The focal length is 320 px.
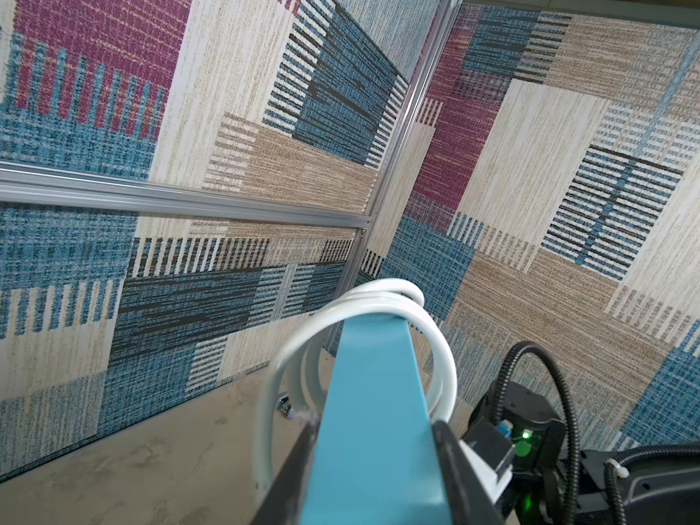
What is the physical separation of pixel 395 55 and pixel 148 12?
0.510 m

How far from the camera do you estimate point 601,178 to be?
1.994 ft

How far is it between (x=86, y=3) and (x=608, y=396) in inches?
37.57

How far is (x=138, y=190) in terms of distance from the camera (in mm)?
400

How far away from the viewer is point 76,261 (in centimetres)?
41.1

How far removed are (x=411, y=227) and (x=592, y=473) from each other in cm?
61.7

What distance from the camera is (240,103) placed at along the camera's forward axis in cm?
47.9

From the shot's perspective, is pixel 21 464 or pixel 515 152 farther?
pixel 515 152

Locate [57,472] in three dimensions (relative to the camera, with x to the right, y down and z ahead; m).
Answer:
(-0.388, 0.263, 0.479)

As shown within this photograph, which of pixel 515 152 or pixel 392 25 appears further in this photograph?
pixel 515 152

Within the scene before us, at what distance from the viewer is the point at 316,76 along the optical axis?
0.564 meters

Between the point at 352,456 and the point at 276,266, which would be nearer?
the point at 352,456

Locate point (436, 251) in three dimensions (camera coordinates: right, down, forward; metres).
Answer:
(0.223, -0.028, 0.816)

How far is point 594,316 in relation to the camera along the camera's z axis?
630 millimetres

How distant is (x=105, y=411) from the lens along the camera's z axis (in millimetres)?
536

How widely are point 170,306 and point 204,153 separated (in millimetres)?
238

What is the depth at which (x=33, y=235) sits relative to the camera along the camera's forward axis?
0.367 m
